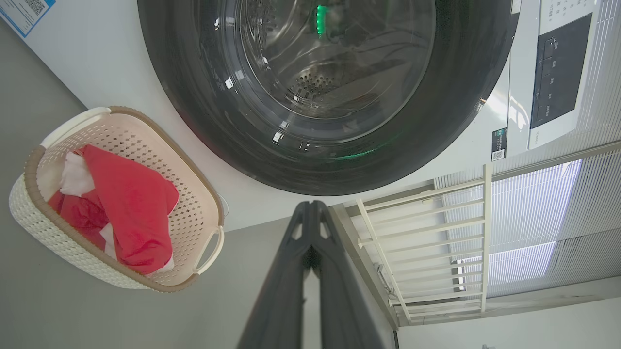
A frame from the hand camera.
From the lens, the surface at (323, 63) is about 38 cm away.
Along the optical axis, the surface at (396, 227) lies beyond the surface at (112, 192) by 136 cm.
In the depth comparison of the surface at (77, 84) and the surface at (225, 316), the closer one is the surface at (77, 84).
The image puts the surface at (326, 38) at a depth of 36 cm.
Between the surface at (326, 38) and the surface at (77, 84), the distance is 44 cm.
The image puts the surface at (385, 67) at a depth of 36 cm.
